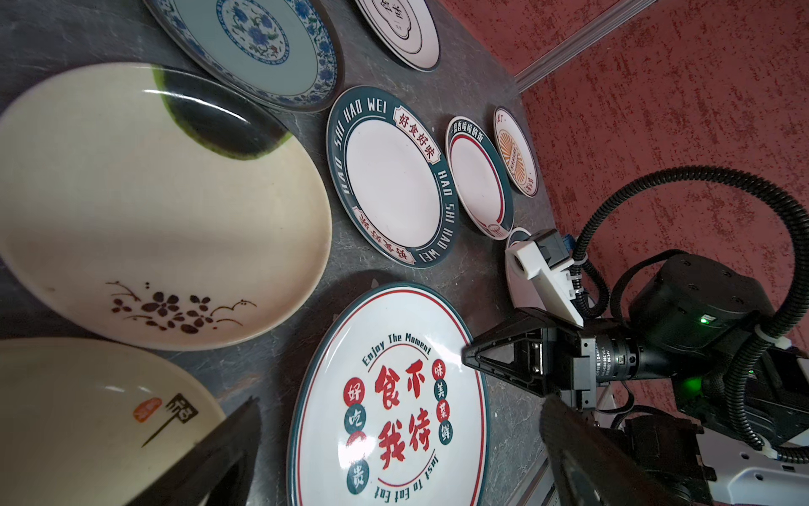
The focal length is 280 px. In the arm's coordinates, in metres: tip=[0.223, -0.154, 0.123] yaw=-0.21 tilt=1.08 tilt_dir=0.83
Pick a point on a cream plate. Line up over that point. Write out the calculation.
Cream plate: at (167, 215)
Spot straight below the gripper: (266, 400)
Gap right in the image ≈ -0.070 m
Gap up in the image ≈ 0.089 m
Image right, in the arm's axes = (cos(yaw), sin(yaw)) = (cos(-0.21), sin(-0.21)) = (0.978, -0.208)
Image up, in the arm's axes = (-sin(yaw), cos(yaw)) = (0.208, 0.978)
Move = gap right * image right + gap up * image up = -0.070 * (0.978, -0.208) + 0.089 * (0.208, 0.978) = (-0.050, 0.102) m
Goal = tip + move = (0.223, -0.154) + (-0.050, 0.102) = (0.173, -0.052) m
Length of the move = sqrt((-0.050)^2 + 0.102^2) = 0.114 m
Already lined up (within 0.02 m)? 0.114 >= 0.02, so no
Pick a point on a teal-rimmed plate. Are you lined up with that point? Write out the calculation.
Teal-rimmed plate: at (392, 176)
Spot straight below the gripper: (266, 400)
Gap right in the image ≈ 0.093 m
Gap up in the image ≈ 0.194 m
Image right, in the arm's axes = (cos(yaw), sin(yaw)) = (cos(-0.21), sin(-0.21)) = (0.978, -0.208)
Image up, in the arm's axes = (-sin(yaw), cos(yaw)) = (0.208, 0.978)
Move = gap right * image right + gap up * image up = 0.093 * (0.978, -0.208) + 0.194 * (0.208, 0.978) = (0.131, 0.170) m
Goal = tip + move = (0.223, -0.154) + (0.131, 0.170) = (0.354, 0.016) m
Length of the move = sqrt(0.131^2 + 0.170^2) = 0.215 m
Lined up (within 0.02 m)? 0.215 >= 0.02, so no
